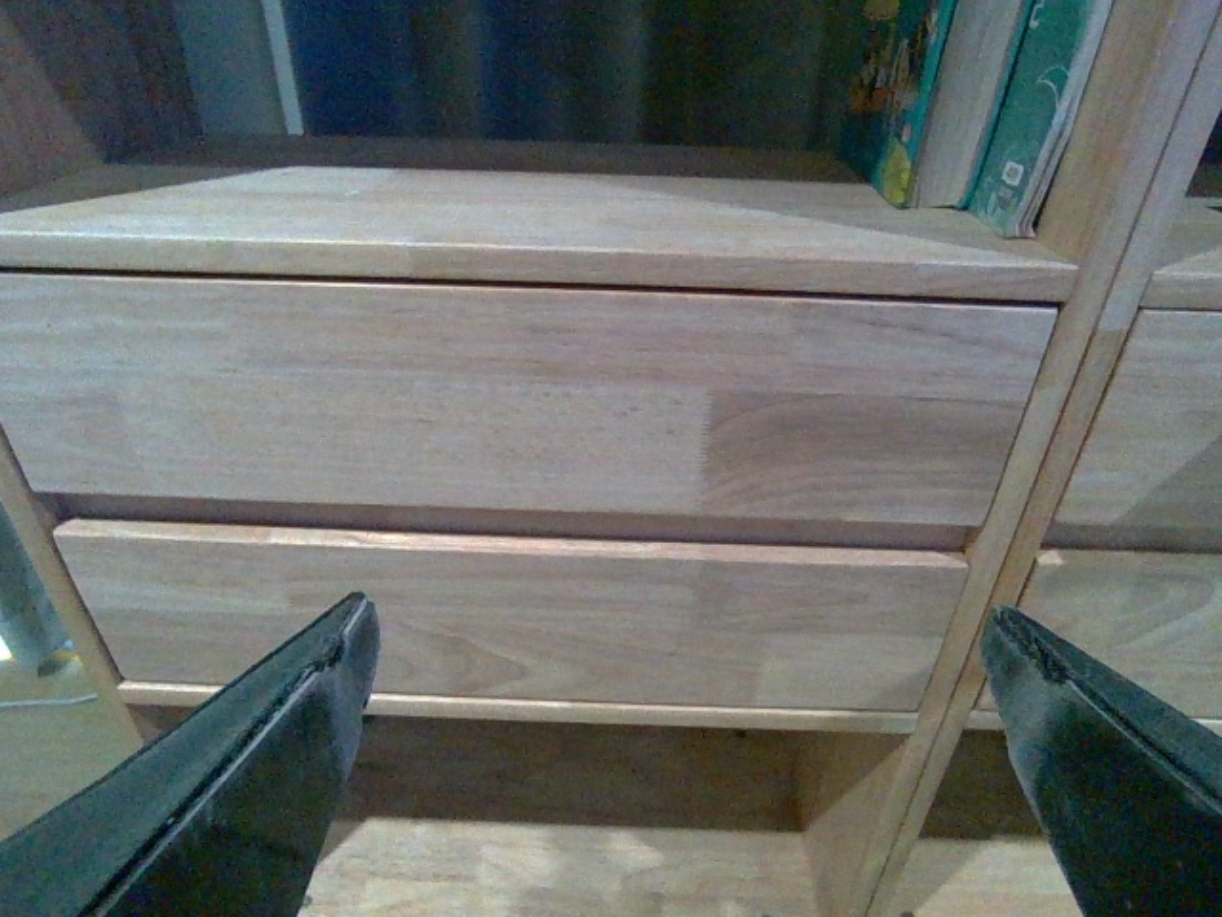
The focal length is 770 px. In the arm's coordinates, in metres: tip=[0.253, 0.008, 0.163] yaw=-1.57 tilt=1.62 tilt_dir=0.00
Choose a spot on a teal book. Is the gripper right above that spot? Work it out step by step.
Teal book: pixel (955, 98)
Where the gripper would land: (659, 827)
Error right in the picture ≈ 0.180 m
Error up in the picture ≈ 0.375 m
Picture right, in the arm's axes = (cos(yaw), sin(yaw)) = (cos(-1.57), sin(-1.57)) = (0.001, -1.000)
Picture up, in the arm's axes = (-sin(yaw), cos(yaw)) = (1.000, 0.001)
Move = error right × picture right + error up × picture up = 0.180 × (0.001, -1.000) + 0.375 × (1.000, 0.001) = (0.375, -0.180) m
New position = tip + move = (0.253, 0.008) + (0.375, -0.180) = (0.628, -0.172) m
Length of the move = √(0.375² + (-0.180)²) = 0.416 m
Lined up (within 0.02 m)? 0.416 ≥ 0.02, so no
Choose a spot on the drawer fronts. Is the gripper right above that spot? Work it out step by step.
Drawer fronts: pixel (514, 402)
Where the gripper would land: (659, 827)
Error right in the picture ≈ -0.055 m
Error up in the picture ≈ 0.300 m
Picture right, in the arm's axes = (cos(yaw), sin(yaw)) = (cos(-1.57), sin(-1.57)) = (0.001, -1.000)
Picture up, in the arm's axes = (-sin(yaw), cos(yaw)) = (1.000, 0.001)
Move = error right × picture right + error up × picture up = -0.055 × (0.001, -1.000) + 0.300 × (1.000, 0.001) = (0.300, 0.055) m
New position = tip + move = (0.253, 0.008) + (0.300, 0.055) = (0.553, 0.063) m
Length of the move = √(0.300² + 0.055²) = 0.305 m
Lined up (within 0.02 m)? 0.305 ≥ 0.02, so no
